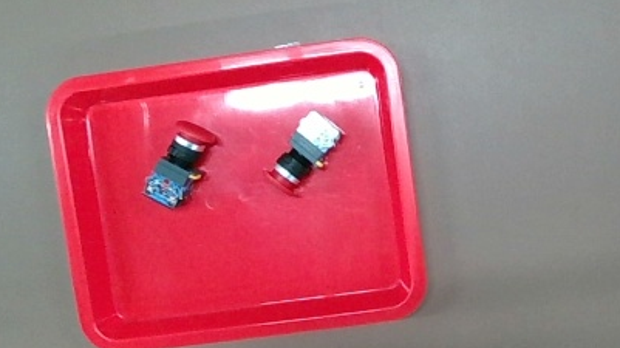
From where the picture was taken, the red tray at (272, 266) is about 58.5 cm away.
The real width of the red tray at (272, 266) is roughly 33.1 cm.
